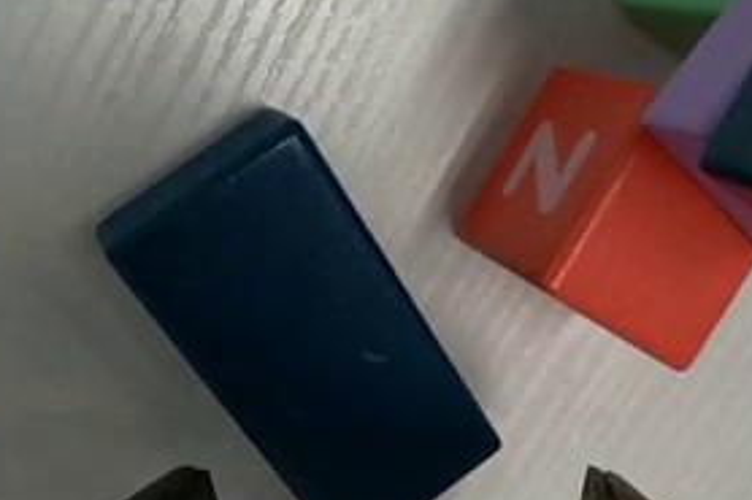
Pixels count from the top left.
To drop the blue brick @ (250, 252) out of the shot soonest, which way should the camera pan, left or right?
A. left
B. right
B. right
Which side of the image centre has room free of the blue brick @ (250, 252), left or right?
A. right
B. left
A. right
